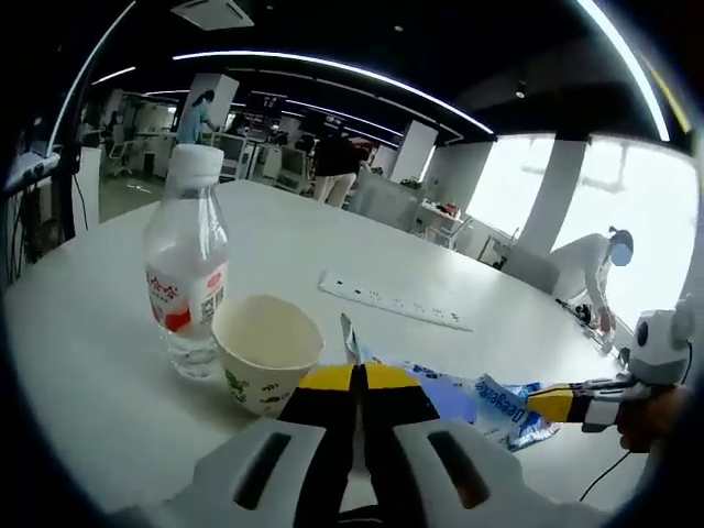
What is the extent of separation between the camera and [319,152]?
7.650 feet

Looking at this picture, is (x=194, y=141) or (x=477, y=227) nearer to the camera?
(x=194, y=141)

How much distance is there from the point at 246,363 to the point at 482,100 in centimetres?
427.6

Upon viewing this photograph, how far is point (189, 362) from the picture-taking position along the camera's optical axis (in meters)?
0.130

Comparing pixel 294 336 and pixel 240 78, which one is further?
pixel 240 78

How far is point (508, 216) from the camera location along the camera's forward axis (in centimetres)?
289.5

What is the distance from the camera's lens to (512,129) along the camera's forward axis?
2948 mm

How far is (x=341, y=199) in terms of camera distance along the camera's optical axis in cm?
264.7

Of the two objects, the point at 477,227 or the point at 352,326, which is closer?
the point at 352,326

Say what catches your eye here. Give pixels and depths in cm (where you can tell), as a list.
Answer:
- power strip (396, 301): 39.5 cm
- water bottle (188, 264)
- paper cup (266, 350): 15.5 cm

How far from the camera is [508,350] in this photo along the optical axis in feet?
1.188

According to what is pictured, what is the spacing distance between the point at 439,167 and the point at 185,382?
646.0 centimetres

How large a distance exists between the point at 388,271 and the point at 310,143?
2456mm

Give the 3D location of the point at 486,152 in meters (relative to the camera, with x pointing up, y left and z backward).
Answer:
(2.189, -2.567, -3.775)

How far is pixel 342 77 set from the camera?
3809 mm

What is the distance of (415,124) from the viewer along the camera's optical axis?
4954 millimetres

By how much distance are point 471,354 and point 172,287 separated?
1.256ft

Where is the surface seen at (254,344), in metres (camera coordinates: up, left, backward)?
(-0.062, 0.077, -0.152)
